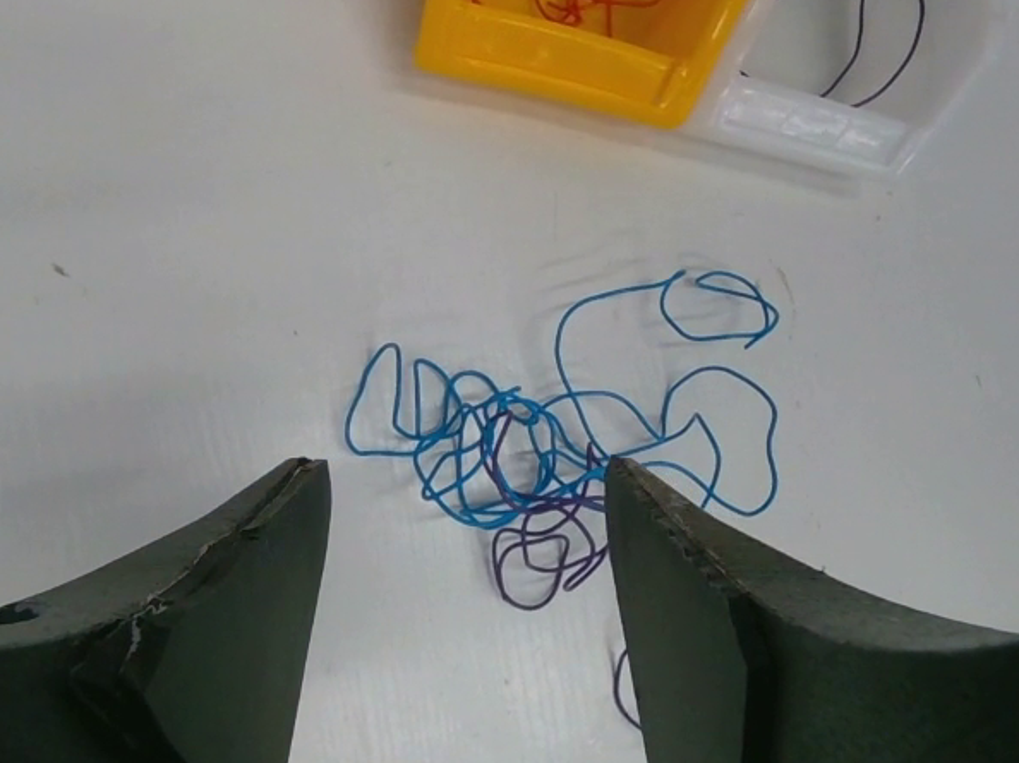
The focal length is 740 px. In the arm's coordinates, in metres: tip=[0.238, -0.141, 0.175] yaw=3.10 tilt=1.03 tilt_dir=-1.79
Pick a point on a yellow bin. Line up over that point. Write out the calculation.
Yellow bin: pixel (663, 7)
Spot straight below the gripper: (354, 477)
Error right in the picture ~ 0.130 m
Error up in the picture ~ 0.215 m
Picture right, in the arm's axes = (cos(yaw), sin(yaw)) = (cos(3.10), sin(3.10)) = (-0.999, 0.042)
Picture up, in the arm's axes = (-sin(yaw), cos(yaw)) = (-0.042, -0.999)
Move = error right * picture right + error up * picture up = 0.130 * (-0.999, 0.042) + 0.215 * (-0.042, -0.999) = (-0.139, -0.209) m
Goal = tip + move = (0.238, -0.141) + (-0.139, -0.209) = (0.099, -0.350) m
Distance to move = sqrt((-0.139)**2 + (-0.209)**2) = 0.251 m
Lined up before moving (within 0.02 m)? 0.251 >= 0.02, so no
